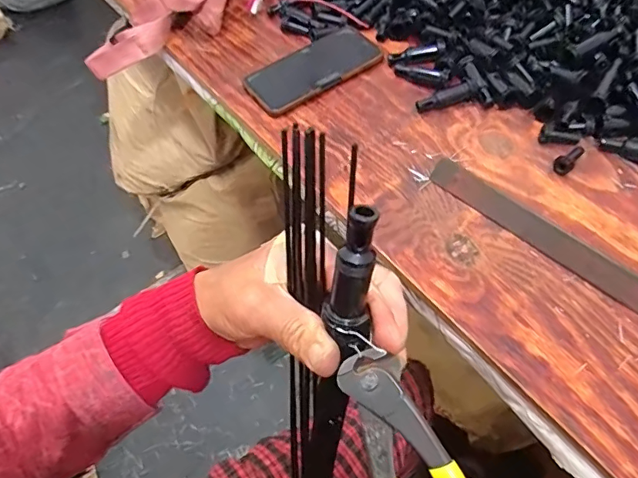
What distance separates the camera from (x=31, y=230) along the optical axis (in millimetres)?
1567

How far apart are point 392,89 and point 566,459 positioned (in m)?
0.417

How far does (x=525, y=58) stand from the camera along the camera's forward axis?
0.563 meters

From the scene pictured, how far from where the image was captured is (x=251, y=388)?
1.191 metres

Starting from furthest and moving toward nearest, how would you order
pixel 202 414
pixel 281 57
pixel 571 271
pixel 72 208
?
1. pixel 72 208
2. pixel 202 414
3. pixel 281 57
4. pixel 571 271

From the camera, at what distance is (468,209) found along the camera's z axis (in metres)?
0.478

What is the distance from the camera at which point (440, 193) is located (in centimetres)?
48.8

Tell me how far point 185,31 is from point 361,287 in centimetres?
57.4

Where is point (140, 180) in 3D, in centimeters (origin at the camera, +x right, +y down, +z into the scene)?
(-40.7, -13.5, 112.0)

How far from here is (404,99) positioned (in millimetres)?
572

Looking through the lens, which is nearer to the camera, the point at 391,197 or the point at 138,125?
the point at 391,197

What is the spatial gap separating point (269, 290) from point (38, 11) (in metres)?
2.703

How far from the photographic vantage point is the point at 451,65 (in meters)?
0.576

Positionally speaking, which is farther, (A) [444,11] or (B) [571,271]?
(A) [444,11]

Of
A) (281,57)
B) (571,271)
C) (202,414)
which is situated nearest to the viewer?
(571,271)

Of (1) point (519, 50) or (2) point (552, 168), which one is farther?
(1) point (519, 50)

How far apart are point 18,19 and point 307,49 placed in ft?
7.712

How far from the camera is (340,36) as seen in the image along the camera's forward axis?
0.635 meters

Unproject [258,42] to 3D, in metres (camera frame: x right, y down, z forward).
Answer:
(-0.080, -0.262, 0.652)

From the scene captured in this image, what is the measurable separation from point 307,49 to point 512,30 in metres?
0.246

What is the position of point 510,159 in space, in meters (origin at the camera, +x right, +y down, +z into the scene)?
(0.199, -0.083, 0.511)

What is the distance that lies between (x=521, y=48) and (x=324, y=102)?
0.234 m

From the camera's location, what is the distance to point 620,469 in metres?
0.346
